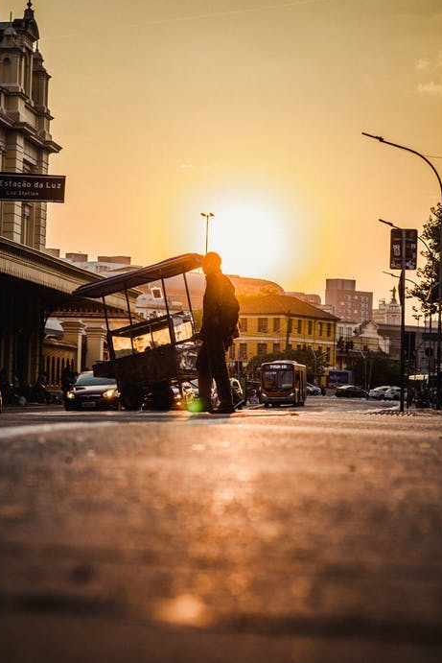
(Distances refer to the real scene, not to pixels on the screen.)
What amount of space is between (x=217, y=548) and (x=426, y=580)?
0.96 feet

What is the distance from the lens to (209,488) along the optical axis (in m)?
2.03

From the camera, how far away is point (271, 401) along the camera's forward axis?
68.5 metres

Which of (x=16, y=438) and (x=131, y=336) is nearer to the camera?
(x=16, y=438)

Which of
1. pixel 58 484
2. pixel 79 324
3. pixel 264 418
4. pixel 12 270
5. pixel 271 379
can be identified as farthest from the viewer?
pixel 271 379

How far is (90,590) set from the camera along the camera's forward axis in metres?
1.05

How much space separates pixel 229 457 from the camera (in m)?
2.90

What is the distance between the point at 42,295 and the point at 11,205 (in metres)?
5.04

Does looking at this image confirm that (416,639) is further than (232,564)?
No

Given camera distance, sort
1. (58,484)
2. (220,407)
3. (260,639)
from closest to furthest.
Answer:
(260,639) → (58,484) → (220,407)

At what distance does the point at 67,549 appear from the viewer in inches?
49.9

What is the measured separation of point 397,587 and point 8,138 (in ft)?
154

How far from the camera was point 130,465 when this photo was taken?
242 centimetres

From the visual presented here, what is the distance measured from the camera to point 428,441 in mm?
3726

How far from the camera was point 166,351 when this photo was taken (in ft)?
75.0

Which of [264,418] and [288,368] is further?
[288,368]

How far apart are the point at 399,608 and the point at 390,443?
251 centimetres

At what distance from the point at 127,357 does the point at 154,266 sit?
235 cm

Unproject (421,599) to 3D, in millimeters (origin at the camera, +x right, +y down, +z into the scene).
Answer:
(205, 274, 1059)

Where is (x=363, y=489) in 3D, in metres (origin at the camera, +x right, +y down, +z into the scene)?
(0.28, 0.31, 2.06)

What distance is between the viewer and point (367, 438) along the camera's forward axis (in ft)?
12.6

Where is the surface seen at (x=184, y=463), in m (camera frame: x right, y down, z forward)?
(-0.09, 0.33, 2.57)

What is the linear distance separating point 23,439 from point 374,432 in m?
1.82
